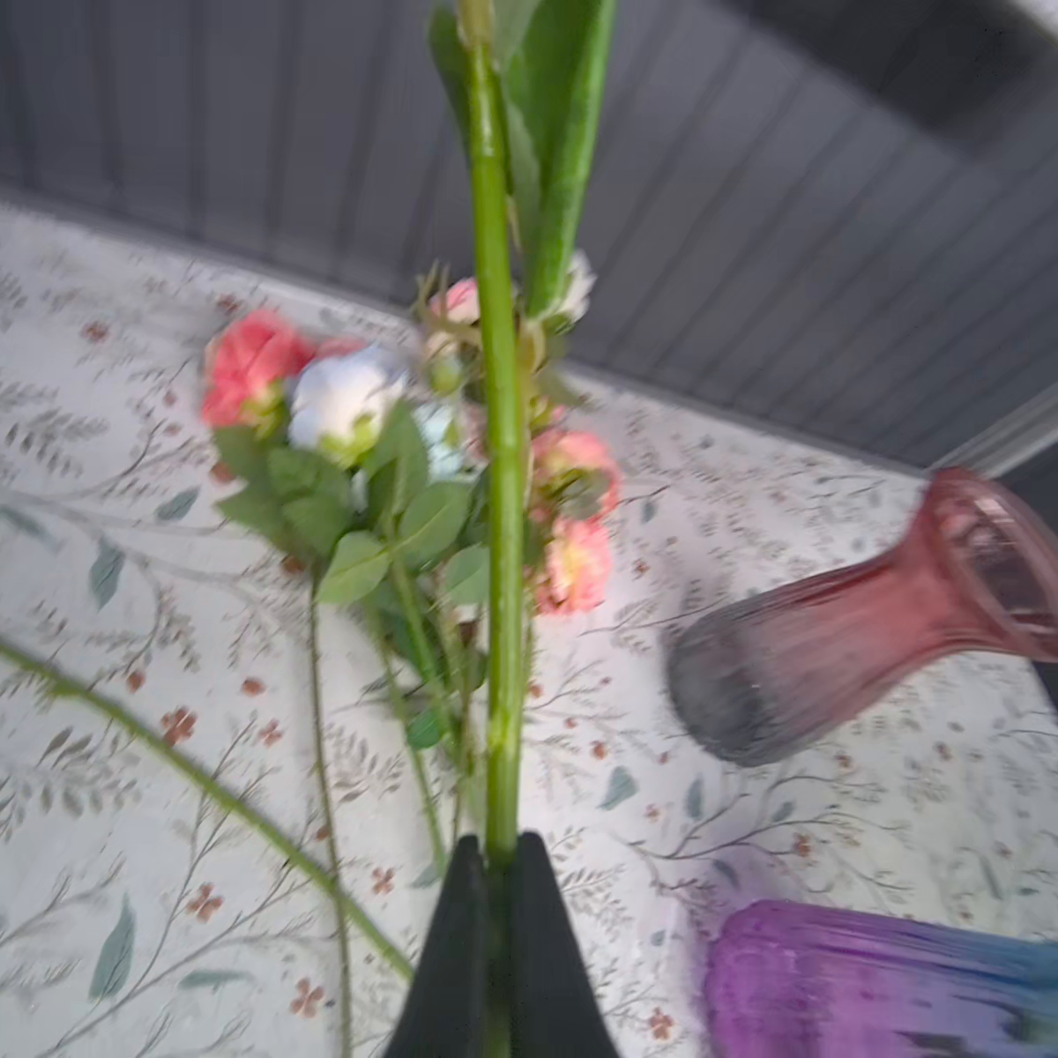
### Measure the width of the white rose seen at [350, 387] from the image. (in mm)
52

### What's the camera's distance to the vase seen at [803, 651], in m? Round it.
0.35

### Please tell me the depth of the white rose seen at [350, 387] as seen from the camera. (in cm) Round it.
34

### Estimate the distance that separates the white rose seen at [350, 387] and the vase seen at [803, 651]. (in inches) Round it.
12

